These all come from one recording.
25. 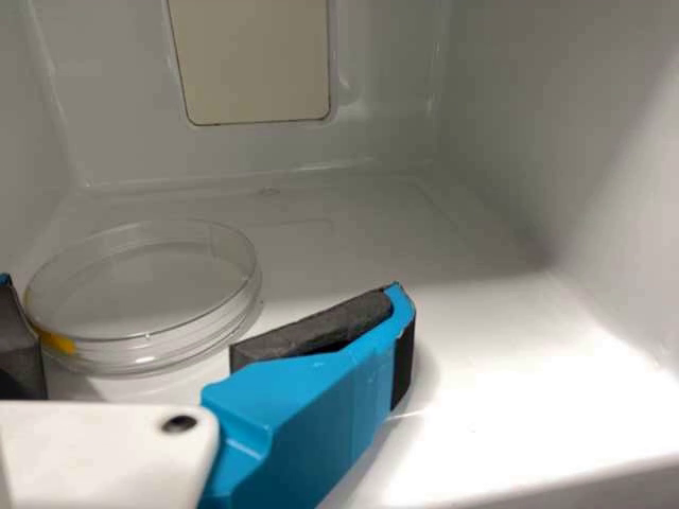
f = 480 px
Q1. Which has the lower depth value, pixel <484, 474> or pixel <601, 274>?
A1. pixel <484, 474>

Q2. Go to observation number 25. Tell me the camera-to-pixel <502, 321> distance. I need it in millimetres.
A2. 184 millimetres

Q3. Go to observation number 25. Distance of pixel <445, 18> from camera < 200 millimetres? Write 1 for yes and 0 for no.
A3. 0

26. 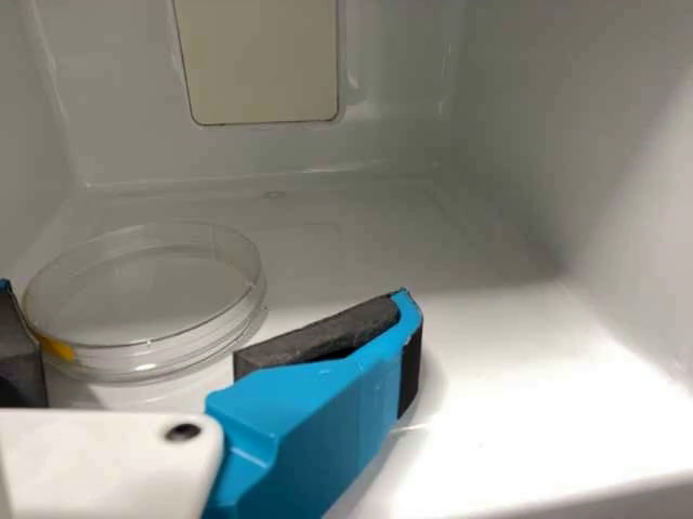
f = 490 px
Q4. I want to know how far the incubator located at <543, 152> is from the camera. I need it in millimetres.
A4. 238 millimetres

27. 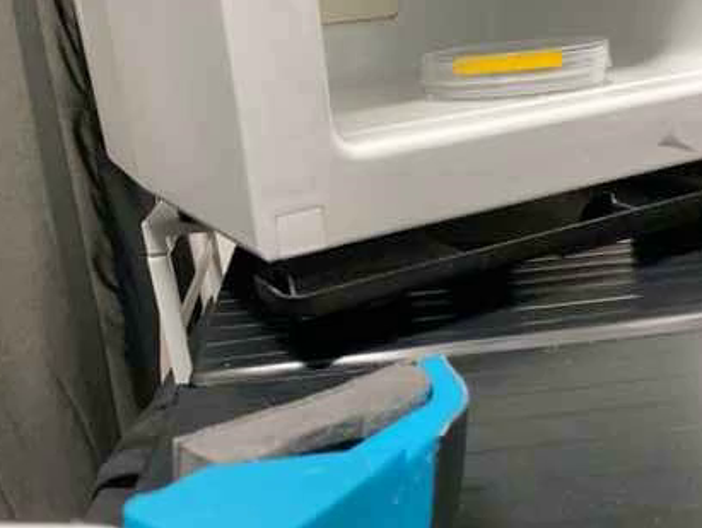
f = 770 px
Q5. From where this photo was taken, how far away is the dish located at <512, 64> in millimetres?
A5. 350 millimetres

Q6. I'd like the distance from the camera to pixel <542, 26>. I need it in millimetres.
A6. 523 millimetres

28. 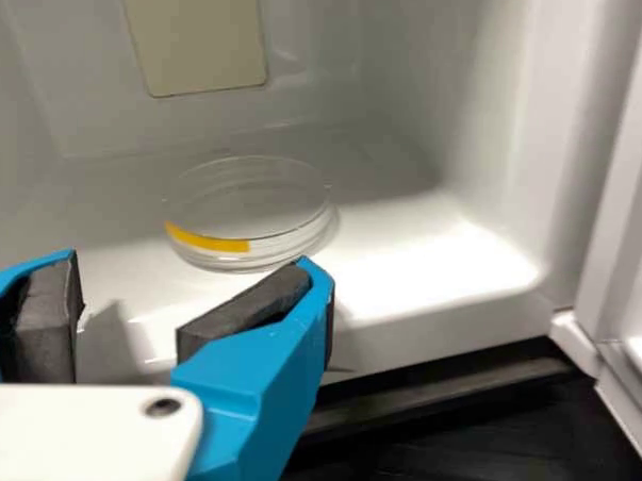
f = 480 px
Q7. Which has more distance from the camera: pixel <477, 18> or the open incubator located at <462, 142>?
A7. the open incubator located at <462, 142>

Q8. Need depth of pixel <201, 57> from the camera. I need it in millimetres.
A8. 356 millimetres

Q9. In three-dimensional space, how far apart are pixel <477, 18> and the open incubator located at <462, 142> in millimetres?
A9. 60 millimetres

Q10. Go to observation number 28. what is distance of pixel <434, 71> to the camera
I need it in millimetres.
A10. 270 millimetres

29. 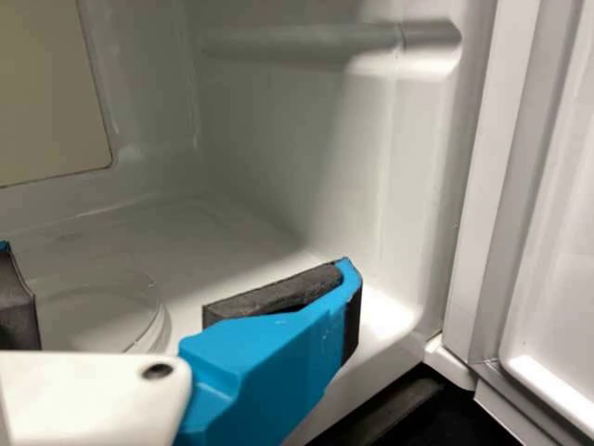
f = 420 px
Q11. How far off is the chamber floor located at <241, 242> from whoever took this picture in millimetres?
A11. 294 millimetres

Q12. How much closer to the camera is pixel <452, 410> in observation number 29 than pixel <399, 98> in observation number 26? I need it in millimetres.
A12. 86 millimetres

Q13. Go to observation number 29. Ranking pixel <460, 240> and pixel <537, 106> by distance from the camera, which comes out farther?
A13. pixel <460, 240>

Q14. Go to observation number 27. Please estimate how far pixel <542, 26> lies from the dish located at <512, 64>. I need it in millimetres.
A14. 194 millimetres

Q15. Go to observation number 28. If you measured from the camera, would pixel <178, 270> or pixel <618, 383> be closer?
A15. pixel <618, 383>

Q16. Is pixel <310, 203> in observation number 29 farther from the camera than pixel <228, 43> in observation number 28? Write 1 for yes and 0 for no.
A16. 0

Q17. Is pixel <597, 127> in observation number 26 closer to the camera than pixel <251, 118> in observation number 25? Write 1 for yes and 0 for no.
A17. 1

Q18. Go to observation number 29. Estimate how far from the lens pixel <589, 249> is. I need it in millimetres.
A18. 149 millimetres

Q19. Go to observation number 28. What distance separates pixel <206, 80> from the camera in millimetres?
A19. 364 millimetres

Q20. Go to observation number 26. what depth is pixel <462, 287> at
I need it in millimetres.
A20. 208 millimetres

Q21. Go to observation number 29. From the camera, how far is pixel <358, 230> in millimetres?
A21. 237 millimetres

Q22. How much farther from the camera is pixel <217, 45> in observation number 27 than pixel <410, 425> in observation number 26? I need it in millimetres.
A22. 112 millimetres

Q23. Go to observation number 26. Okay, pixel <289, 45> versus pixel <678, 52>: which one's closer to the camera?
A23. pixel <678, 52>

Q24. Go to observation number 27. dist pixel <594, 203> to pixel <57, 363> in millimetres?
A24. 586 millimetres

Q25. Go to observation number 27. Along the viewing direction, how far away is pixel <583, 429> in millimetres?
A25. 221 millimetres

